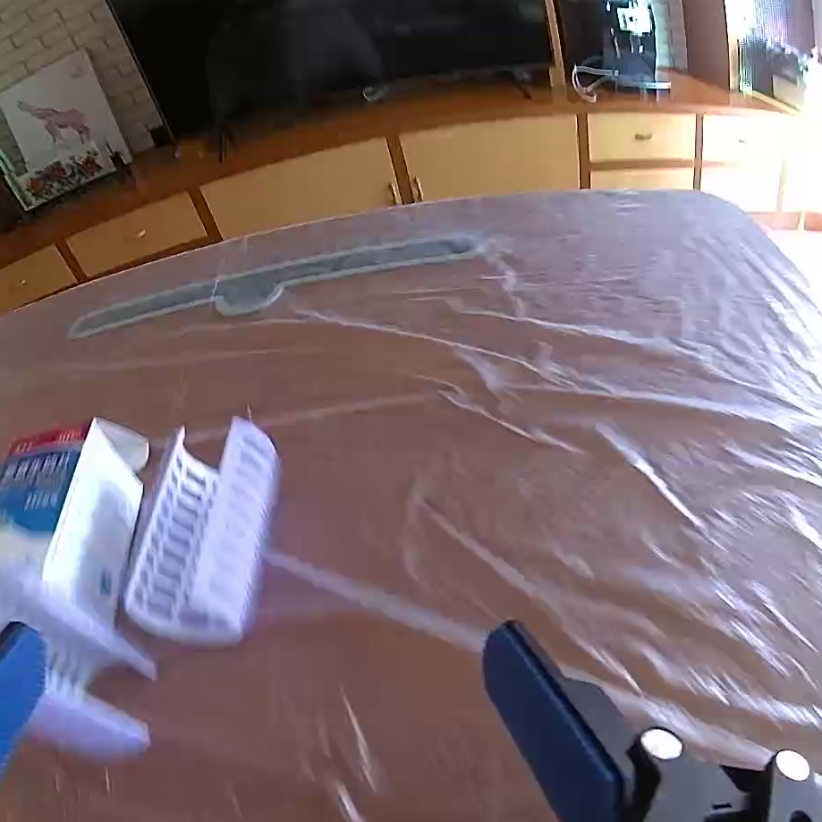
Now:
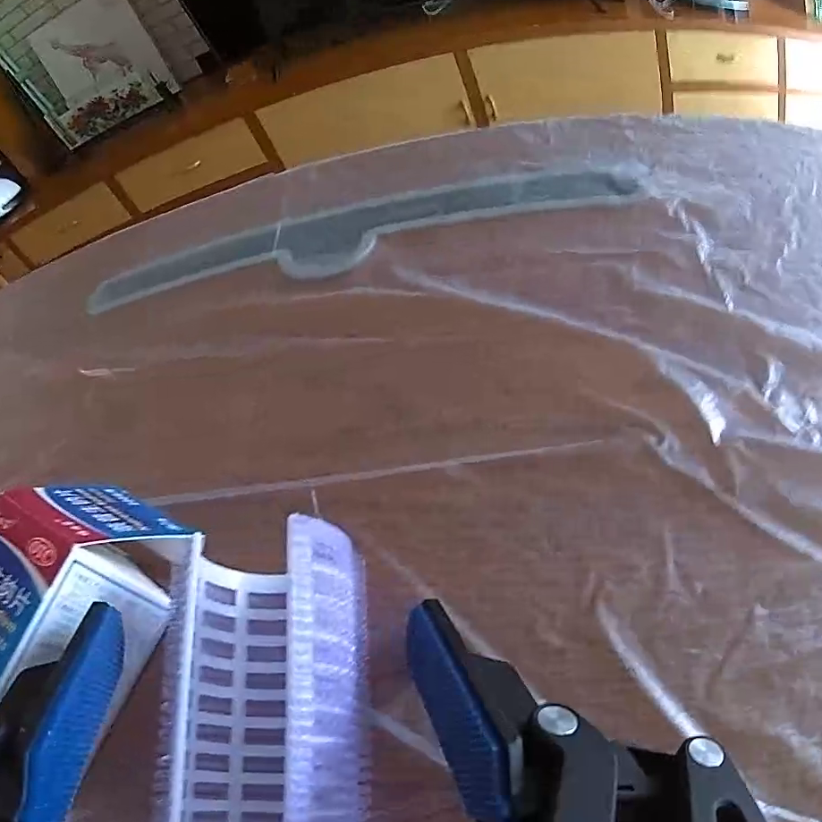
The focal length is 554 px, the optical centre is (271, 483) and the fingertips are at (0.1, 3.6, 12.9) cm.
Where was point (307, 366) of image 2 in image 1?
[220, 369]
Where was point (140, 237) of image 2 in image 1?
[101, 288]
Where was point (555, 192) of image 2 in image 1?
[410, 255]
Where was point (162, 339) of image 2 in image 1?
[126, 355]
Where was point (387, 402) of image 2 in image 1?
[275, 386]
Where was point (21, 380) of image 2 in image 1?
[3, 389]
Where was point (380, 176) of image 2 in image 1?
[290, 247]
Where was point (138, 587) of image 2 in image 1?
[124, 479]
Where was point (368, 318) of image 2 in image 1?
[272, 338]
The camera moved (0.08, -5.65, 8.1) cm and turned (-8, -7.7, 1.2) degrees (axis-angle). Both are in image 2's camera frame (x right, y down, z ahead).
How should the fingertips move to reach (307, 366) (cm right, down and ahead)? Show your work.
Match in image 1: (220, 369)
Lens distortion: small
Corrected for the turn = (220, 369) rotated by (8, 7.7, -1.2) degrees = (291, 286)
Disparity in y = 286 - 366 = -80 px
Pixels from centre = 286 - 483 = -197 px
Depth = (focal length × move down - pixels from centre × move ahead) / disparity = (554 × (-5.65) - (-197) × 8.1) / (-80) = (-3130.1 - (-1595.7)) / (-80) = -1534.4 / (-80) = 19.2 cm
Right of the camera = (x - centre x) × depth / focal length = (307 - 271) × 19.2 / 554 = 1.2 cm
Down from the camera = (y - centre y) × depth / focal length = (366 - 483) × 19.2 / 554 = -4.1 cm
From the fingertips = (right, down, depth) - fingertips = (1.2, -4.1, 19.2) - (0.1, 3.6, 12.9) = (1.1, -7.7, 6.3) cm
Is that point where the fingertips would close? no
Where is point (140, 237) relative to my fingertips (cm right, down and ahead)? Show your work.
Match in image 1: (101, 288)
Lens distortion: too large to triangulate
Estimated depth ≈ 29.5 cm
Right of the camera ≈ -7.7 cm
Down from the camera ≈ -14.4 cm
From the fingertips = (right, down, depth) - fingertips = (-7.7, -14.4, 29.5) - (0.1, 3.6, 12.9) = (-7.8, -18.0, 16.6) cm
Is that point where the fingertips would close? no
